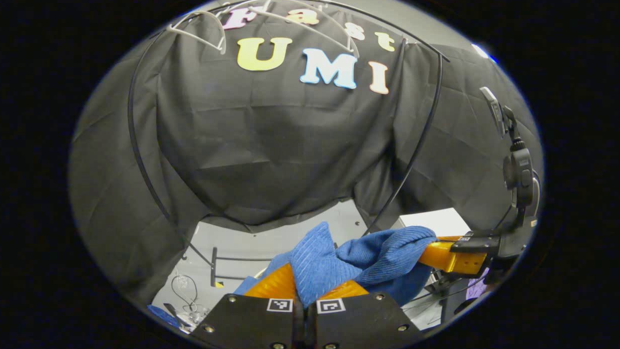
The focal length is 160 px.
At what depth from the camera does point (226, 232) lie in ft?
3.206

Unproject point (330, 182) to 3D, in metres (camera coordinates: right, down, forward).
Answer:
(0.153, 0.070, 1.190)

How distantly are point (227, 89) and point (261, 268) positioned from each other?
1194 millimetres

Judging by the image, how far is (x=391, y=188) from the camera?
122.2cm

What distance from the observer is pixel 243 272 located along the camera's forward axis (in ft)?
2.450

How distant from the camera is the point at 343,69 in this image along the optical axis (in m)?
0.743

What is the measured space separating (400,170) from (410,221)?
24.53 inches

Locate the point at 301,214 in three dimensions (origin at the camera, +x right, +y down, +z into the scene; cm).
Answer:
(-6.8, 36.1, 122.2)

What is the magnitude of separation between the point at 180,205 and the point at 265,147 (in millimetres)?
740

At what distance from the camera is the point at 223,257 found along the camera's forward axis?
2.611 feet

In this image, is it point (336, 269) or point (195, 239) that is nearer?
point (336, 269)

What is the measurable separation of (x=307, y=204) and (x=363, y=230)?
1.696 ft

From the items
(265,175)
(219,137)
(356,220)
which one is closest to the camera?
(219,137)

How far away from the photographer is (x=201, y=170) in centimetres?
81.1

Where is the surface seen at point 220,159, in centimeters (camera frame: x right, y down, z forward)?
(-52.2, -10.0, 82.1)

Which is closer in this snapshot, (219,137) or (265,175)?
(219,137)

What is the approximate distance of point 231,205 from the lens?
1004 millimetres

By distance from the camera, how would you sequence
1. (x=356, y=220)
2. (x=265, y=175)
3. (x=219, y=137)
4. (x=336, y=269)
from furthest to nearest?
(x=356, y=220), (x=265, y=175), (x=219, y=137), (x=336, y=269)

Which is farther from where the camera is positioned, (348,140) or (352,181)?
(352,181)

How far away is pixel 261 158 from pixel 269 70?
0.587 meters

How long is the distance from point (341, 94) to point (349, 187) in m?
0.853

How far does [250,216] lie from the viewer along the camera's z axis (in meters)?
1.034

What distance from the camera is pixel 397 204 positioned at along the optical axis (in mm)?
1164
